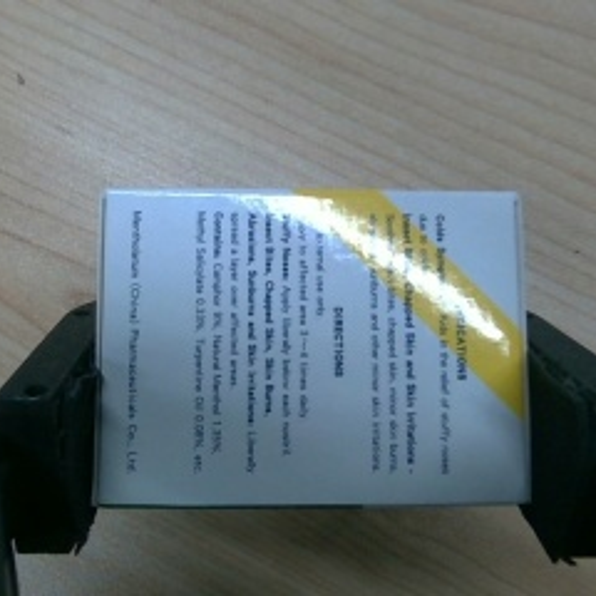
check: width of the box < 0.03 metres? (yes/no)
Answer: no
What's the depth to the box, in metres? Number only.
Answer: 0.068
